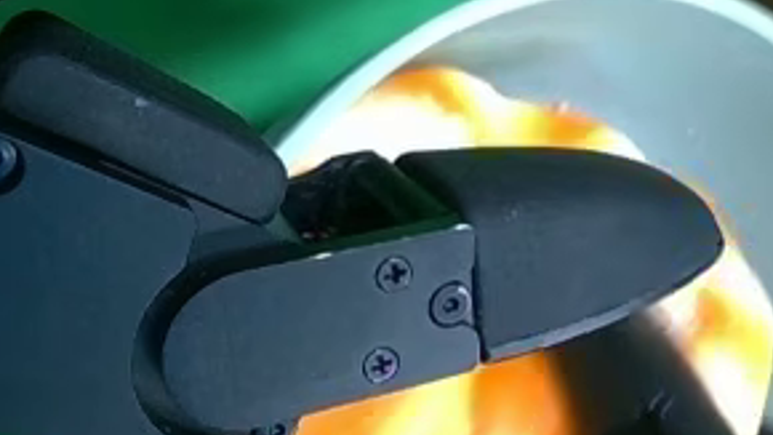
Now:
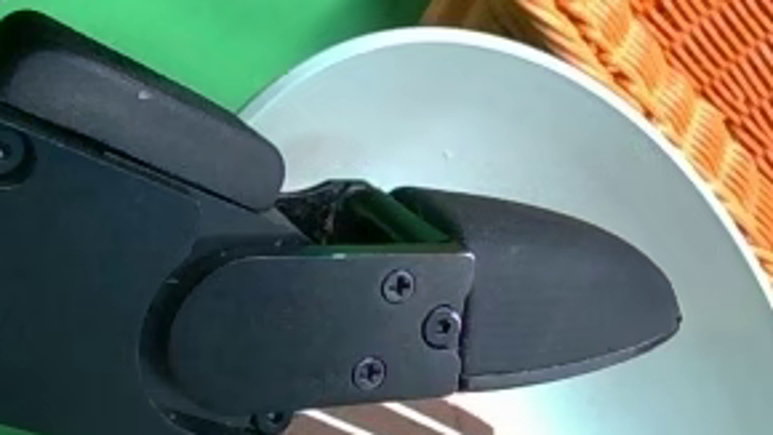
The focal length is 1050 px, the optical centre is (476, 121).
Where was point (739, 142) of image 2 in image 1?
out of view
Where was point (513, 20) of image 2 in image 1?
out of view
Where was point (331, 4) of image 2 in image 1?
out of view
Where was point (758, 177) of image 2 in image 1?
out of view
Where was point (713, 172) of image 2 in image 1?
out of view
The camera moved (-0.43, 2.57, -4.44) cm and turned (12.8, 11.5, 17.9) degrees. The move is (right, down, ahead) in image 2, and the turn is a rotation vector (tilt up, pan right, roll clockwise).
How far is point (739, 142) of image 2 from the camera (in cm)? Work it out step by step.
Same point in image 1: out of view, so can't triangulate
Depth by eye: about 47.1 cm
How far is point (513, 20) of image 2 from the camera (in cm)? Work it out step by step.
Same point in image 1: out of view, so can't triangulate
Depth by eye: about 30.3 cm
